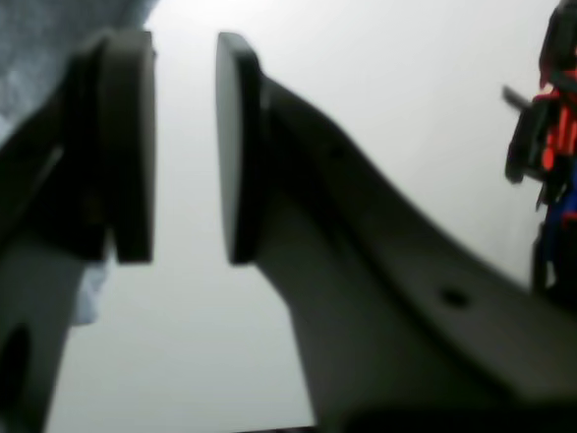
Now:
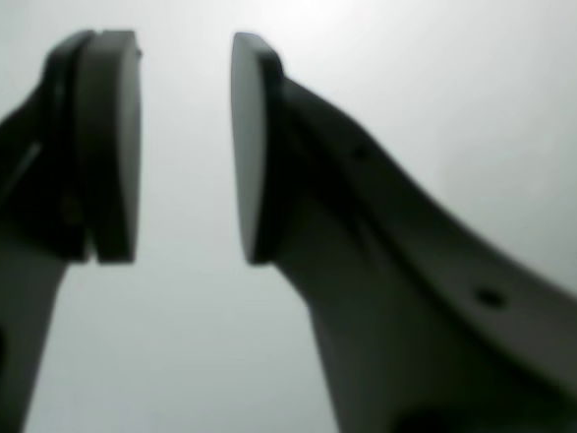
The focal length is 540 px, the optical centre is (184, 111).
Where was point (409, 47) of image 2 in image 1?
[336, 54]
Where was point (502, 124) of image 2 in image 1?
[393, 141]
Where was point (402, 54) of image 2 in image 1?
[330, 59]
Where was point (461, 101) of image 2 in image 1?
[366, 114]
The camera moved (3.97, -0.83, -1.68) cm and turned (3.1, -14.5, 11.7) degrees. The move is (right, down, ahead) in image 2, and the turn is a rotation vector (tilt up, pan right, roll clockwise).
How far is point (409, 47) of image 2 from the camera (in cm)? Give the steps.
Same point in image 1: (336, 54)
Lens distortion: small
Without the rotation = (336, 54) rotated by (-3.1, 14.5, -11.7) degrees = (482, 31)
Parallax in x = 482 - 409 = 73 px
Pixels from centre = 482 - 184 = 298 px
Depth = (focal length * move right - pixels from centre * move ahead) / parallax = (540 * 3.97 - 298 * (-1.68)) / 73 = (2143.8 - (-500.64)) / 73 = 2644.44 / 73 = 36.2 cm
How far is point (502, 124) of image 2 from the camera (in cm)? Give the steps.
Same point in image 1: (393, 141)
Lens distortion: small
Without the rotation = (393, 141) rotated by (-3.1, 14.5, -11.7) degrees = (577, 112)
Parallax in x = 577 - 502 = 75 px
Pixels from centre = 577 - 184 = 393 px
Depth = (focal length * move right - pixels from centre * move ahead) / parallax = (540 * 3.97 - 393 * (-1.68)) / 75 = (2143.8 - (-660.24)) / 75 = 2804.04 / 75 = 37.4 cm
